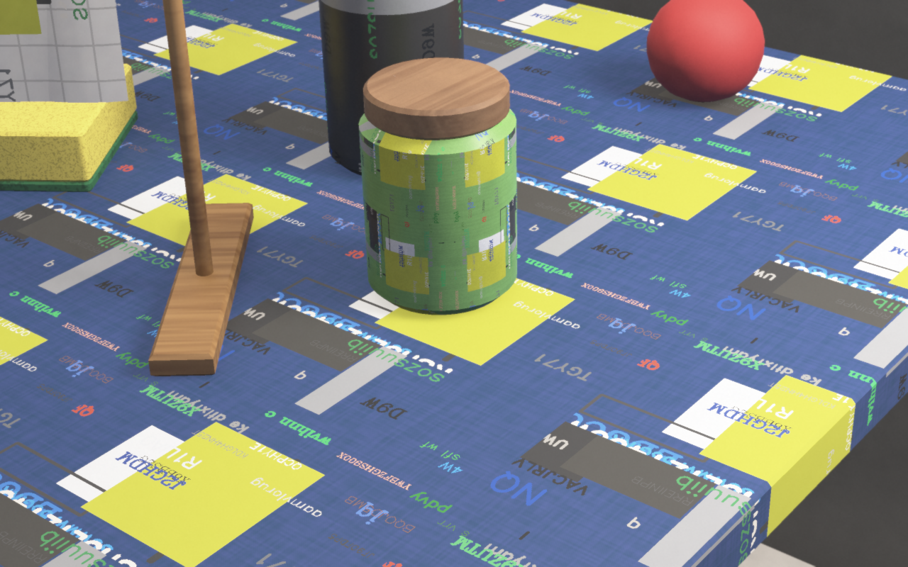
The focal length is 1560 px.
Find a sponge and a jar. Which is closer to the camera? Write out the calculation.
Sponge: at (62, 142), depth ≈ 88.6 cm
Jar: at (439, 185), depth ≈ 72.9 cm
Comparison: 72.9 < 88.6
Answer: jar
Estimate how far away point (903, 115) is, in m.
0.968
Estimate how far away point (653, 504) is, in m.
0.634
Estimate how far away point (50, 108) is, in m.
0.915
